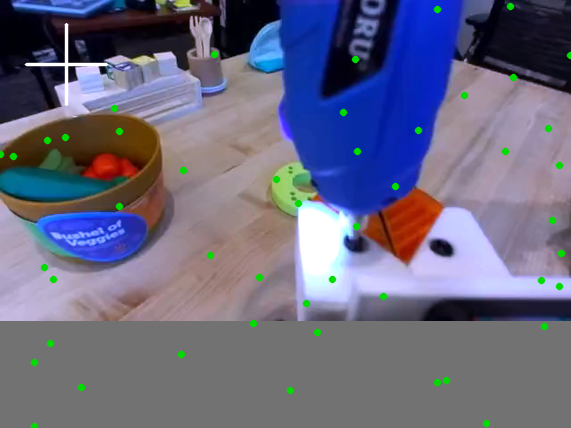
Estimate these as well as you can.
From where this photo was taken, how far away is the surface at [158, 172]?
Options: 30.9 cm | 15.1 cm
30.9 cm
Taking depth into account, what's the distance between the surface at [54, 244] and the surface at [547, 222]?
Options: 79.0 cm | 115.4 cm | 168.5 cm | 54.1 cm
54.1 cm
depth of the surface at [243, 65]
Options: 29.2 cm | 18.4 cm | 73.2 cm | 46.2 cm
73.2 cm
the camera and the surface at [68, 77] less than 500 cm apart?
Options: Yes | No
Yes
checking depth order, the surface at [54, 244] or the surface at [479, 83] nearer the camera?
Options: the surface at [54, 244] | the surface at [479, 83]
the surface at [54, 244]
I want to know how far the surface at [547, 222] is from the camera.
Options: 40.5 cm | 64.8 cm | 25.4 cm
40.5 cm
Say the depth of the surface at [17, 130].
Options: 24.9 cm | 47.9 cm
47.9 cm
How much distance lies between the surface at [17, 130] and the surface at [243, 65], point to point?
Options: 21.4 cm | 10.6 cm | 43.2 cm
43.2 cm
